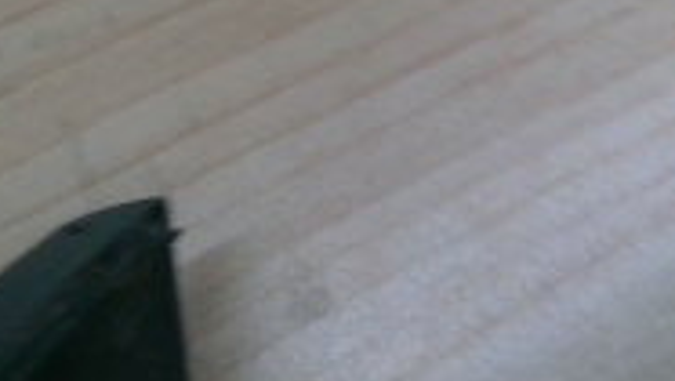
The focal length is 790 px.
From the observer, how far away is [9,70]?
0.123 metres

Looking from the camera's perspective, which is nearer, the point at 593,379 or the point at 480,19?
the point at 593,379

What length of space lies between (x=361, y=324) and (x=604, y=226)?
3.5 cm

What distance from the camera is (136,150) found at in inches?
4.54

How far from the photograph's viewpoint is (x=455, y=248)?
103mm

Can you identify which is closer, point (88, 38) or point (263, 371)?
point (263, 371)

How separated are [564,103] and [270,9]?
0.151ft

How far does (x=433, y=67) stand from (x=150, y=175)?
0.139ft

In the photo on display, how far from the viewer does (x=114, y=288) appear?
0.077m

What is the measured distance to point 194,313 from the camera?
106 millimetres

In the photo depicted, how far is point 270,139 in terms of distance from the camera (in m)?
0.113

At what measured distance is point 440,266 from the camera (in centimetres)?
10.3

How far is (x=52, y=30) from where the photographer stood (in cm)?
12.4

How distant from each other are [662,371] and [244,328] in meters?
0.053

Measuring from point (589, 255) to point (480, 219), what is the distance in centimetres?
1.5

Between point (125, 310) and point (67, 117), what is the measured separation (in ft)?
0.159

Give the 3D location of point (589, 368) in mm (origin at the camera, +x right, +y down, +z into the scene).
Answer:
(32, 22, 95)

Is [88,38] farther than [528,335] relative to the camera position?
Yes

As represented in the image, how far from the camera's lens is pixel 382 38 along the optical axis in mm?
116

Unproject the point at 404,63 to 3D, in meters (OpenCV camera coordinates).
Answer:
(0.010, -0.018, 0.114)

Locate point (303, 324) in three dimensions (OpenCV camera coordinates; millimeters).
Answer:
(-4, 17, 103)
